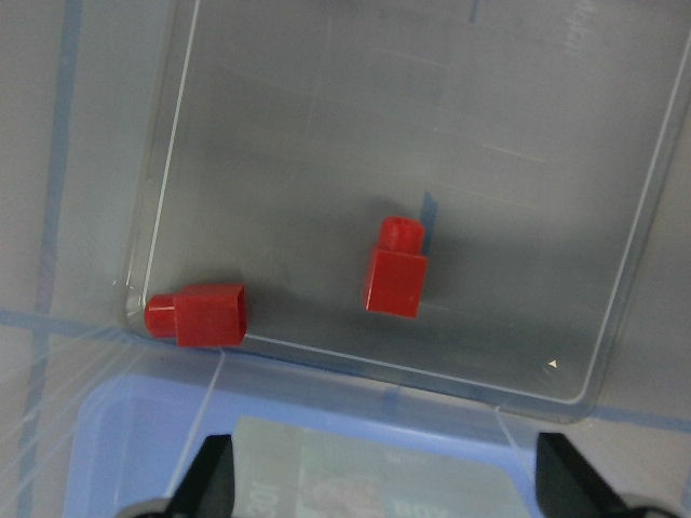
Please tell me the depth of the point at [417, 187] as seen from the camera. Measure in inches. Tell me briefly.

Approximately 12.8 in.

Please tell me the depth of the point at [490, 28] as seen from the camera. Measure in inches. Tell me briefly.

Approximately 12.3 in.

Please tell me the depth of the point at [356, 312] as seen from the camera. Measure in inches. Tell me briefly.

Approximately 13.2 in.

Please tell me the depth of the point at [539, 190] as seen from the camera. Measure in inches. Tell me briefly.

Approximately 13.0 in.

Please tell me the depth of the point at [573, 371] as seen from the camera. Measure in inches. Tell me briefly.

Approximately 13.8 in.

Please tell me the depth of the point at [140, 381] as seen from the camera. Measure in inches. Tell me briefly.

Approximately 12.2 in.

